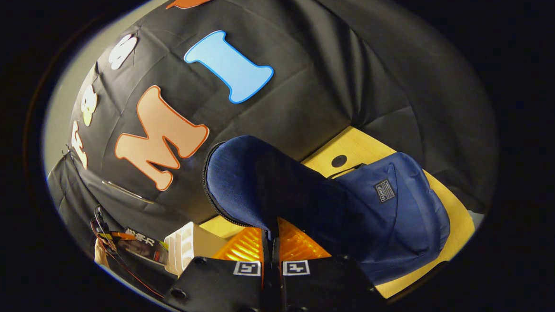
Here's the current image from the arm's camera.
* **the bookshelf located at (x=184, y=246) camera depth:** 14.4 inches
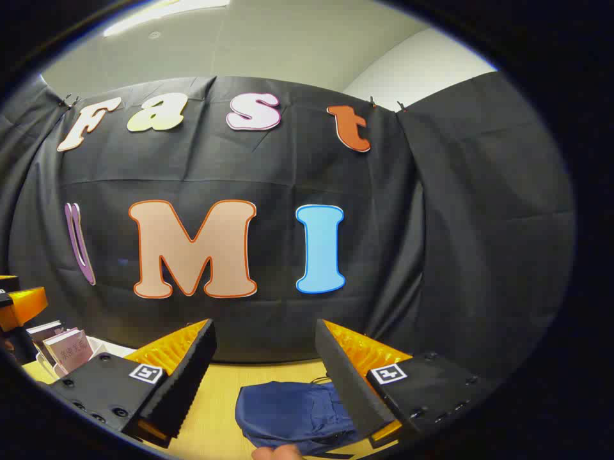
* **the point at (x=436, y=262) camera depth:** 27.5 inches
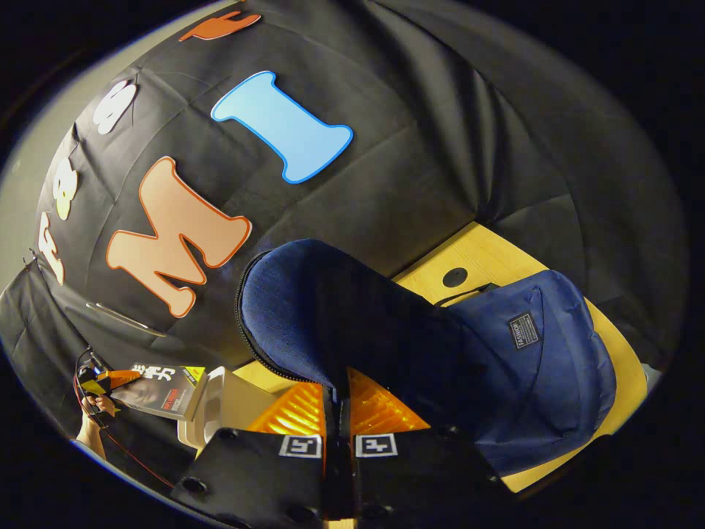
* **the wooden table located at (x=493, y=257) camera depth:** 15.7 inches
